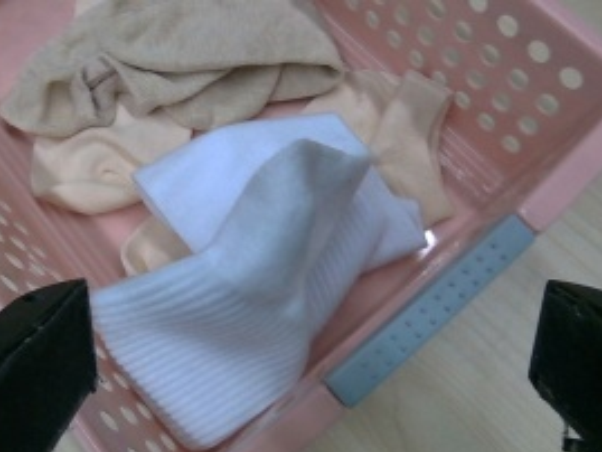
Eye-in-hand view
Guess the length of the grey handle. (Unit: metres) No need to be exact.
Answer: 0.08 m
need width of the grey handle
(Unit: metres) No need to be exact.
Answer: 0.01 m
What's the distance between the grey handle at (430, 309) and the white ribbed sock at (245, 303) (metres)? No need to be exact.
Answer: 0.06 m
